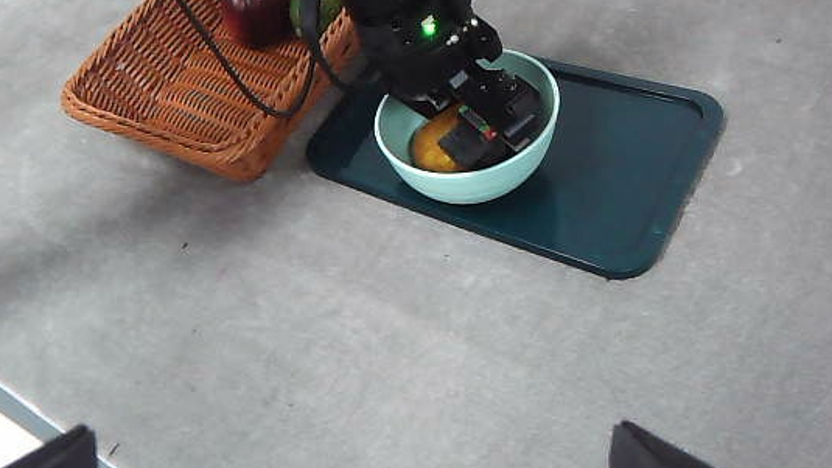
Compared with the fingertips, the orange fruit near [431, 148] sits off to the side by 5.3 centimetres right.
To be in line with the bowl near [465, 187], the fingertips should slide 7.1 centimetres right.
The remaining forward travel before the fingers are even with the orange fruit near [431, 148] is 36.9 centimetres.
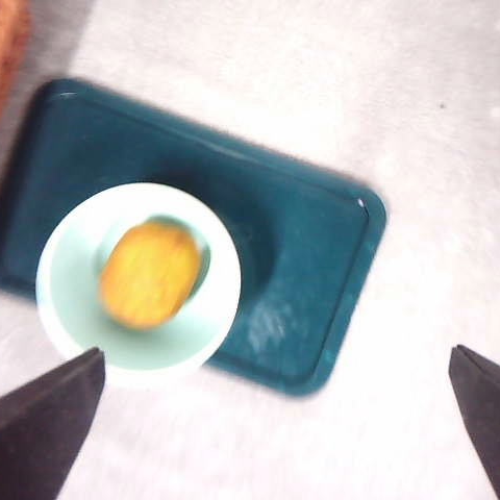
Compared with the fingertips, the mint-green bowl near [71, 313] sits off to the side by 13.1 centimetres left.
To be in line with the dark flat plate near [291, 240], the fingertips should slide 1.0 centimetres right.
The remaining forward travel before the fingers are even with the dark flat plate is 21.4 centimetres.
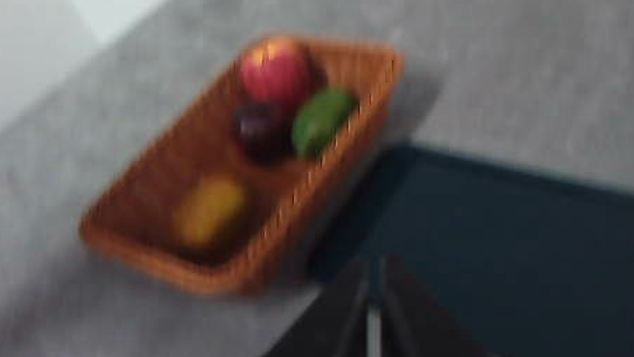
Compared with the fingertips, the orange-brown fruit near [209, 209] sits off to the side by 13.4 centimetres left.
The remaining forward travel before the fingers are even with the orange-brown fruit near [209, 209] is 36.0 centimetres.
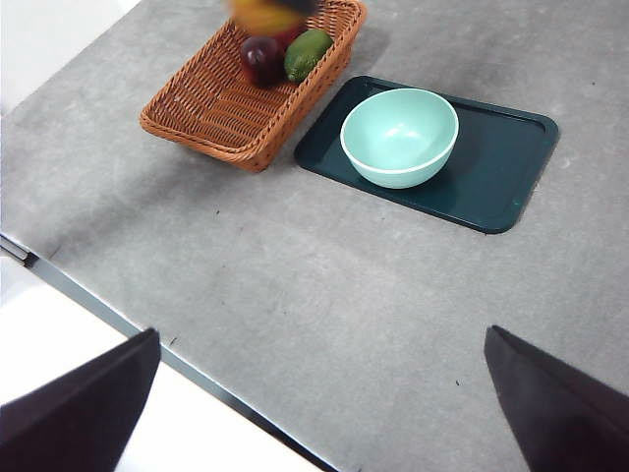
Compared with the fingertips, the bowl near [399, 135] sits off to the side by 8.8 centimetres right.
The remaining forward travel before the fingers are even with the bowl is 41.0 centimetres.
